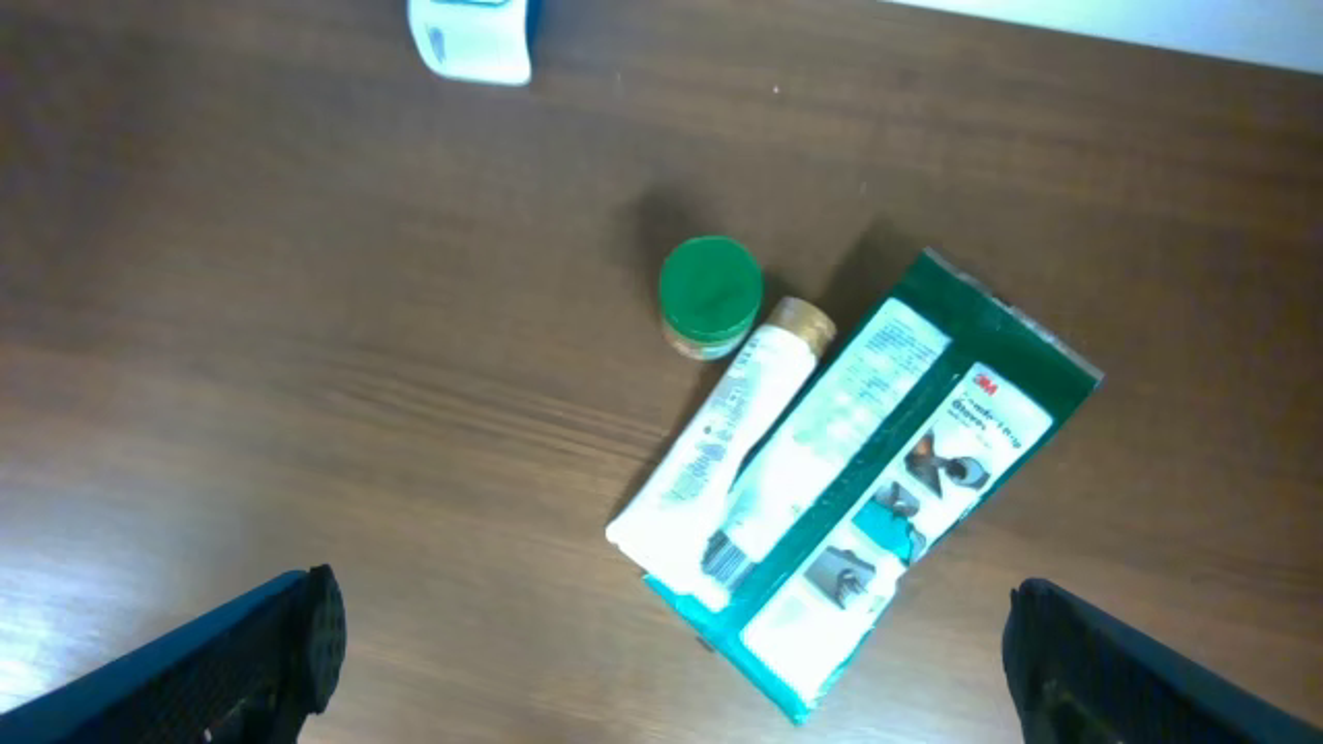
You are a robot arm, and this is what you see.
> Is the green packet too wide for the jaws at an opening of 5.5 cm?
Yes
> To bring the green-lidded jar to the green packet, is the motion to the right or to the left in the image?
right
